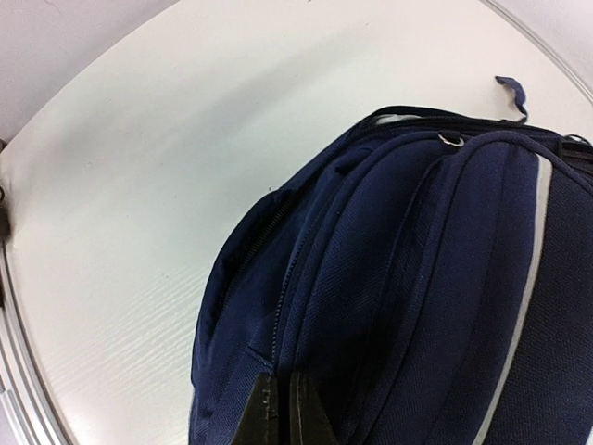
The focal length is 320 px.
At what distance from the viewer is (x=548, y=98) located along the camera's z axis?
256mm

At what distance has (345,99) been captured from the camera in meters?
0.284

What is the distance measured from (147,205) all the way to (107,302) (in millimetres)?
103

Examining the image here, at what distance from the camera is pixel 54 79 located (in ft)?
1.183

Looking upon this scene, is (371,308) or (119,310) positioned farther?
(119,310)

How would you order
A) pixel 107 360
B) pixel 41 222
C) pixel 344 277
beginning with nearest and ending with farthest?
pixel 344 277 < pixel 107 360 < pixel 41 222

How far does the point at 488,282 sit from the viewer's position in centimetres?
12.0

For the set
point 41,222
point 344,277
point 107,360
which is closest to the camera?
point 344,277

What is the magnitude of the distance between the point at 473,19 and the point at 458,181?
0.328m

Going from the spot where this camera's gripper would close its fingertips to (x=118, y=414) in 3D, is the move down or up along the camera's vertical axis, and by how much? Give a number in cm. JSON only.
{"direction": "down", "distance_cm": 13.0}

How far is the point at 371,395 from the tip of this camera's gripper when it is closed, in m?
0.031

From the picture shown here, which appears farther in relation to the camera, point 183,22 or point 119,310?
point 183,22

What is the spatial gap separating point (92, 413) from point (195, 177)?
26.1 centimetres

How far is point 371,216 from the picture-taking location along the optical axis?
0.118 m

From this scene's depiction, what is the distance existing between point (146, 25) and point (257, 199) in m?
0.335

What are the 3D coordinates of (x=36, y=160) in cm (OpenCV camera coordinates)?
(-34.3, -8.4, 33.3)

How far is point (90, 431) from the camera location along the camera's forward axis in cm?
23.3

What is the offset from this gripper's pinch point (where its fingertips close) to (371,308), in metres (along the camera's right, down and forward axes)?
(0.027, -0.021, 0.016)

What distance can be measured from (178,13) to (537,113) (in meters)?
0.469

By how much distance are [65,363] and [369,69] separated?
43.7 centimetres

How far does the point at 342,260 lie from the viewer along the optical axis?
4.31 inches

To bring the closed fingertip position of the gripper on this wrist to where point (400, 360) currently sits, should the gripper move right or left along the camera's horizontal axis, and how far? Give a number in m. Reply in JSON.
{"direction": "right", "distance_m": 0.039}

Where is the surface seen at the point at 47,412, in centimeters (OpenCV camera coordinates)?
(-26.4, 20.6, 23.6)

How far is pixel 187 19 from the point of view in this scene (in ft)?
1.166

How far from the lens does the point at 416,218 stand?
122 mm

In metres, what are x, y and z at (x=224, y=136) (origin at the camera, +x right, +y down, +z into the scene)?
(-0.062, -0.082, 0.292)

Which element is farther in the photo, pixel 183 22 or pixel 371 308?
pixel 183 22
